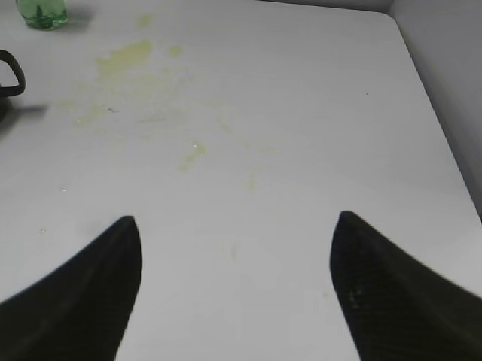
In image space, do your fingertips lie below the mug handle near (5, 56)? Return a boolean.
True.

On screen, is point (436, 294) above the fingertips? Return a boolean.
False.

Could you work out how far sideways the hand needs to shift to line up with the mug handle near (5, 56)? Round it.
Left 23 centimetres.

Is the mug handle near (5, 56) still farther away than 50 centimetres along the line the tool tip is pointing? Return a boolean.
False

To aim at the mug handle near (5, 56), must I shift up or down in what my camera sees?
Up.

